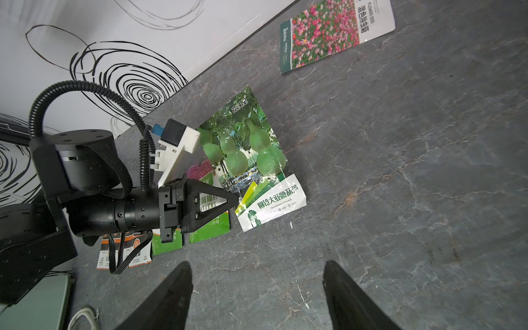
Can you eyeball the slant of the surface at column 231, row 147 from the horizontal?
18 degrees.
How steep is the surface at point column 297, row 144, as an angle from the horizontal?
0 degrees.
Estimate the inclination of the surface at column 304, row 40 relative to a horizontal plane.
0 degrees.
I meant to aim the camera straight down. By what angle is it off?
34 degrees.
